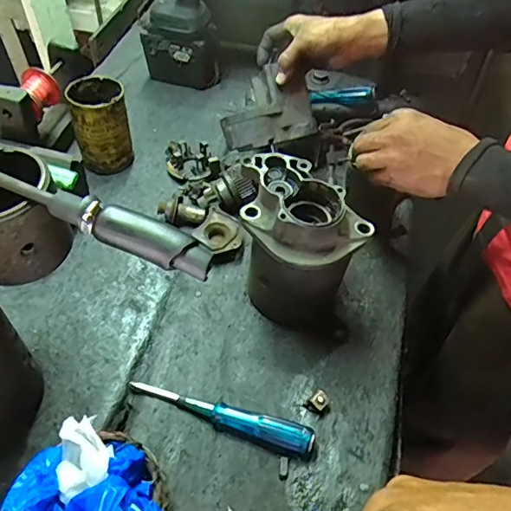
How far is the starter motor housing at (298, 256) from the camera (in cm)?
55.9
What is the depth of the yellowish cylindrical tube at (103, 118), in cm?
70.4
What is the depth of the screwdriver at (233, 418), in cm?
51.2
